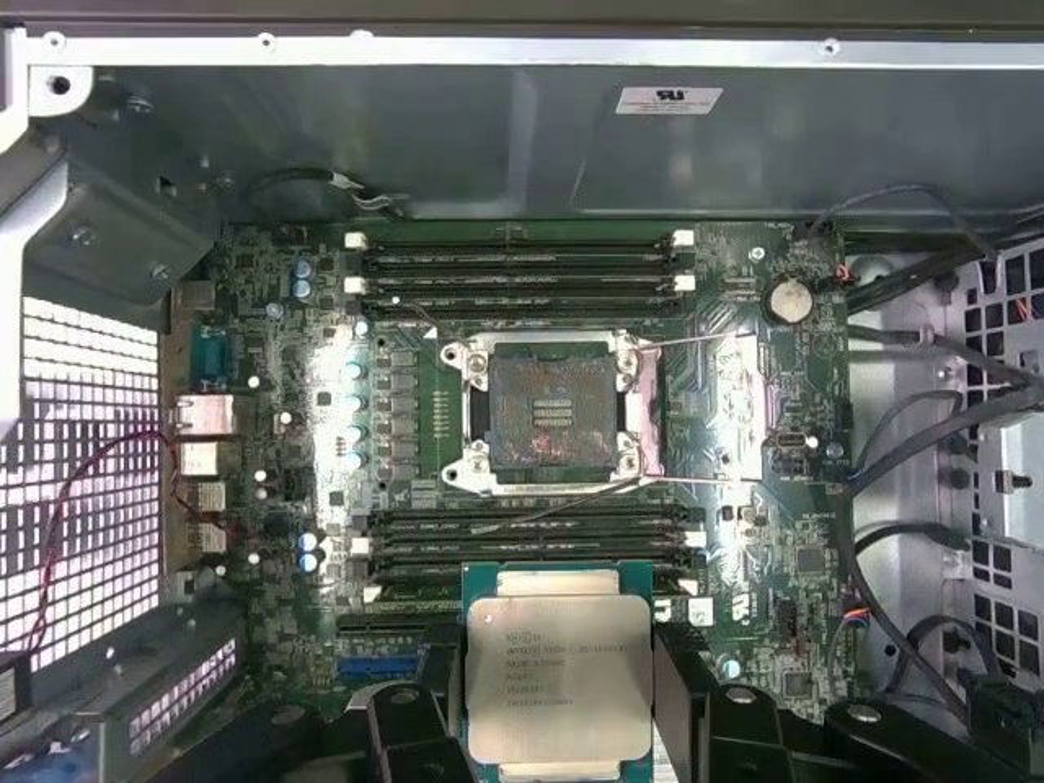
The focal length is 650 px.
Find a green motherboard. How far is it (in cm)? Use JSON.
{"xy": [592, 390], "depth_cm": 30.2}
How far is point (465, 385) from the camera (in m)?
0.299
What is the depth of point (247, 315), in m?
0.302
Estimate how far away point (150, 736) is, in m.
0.211
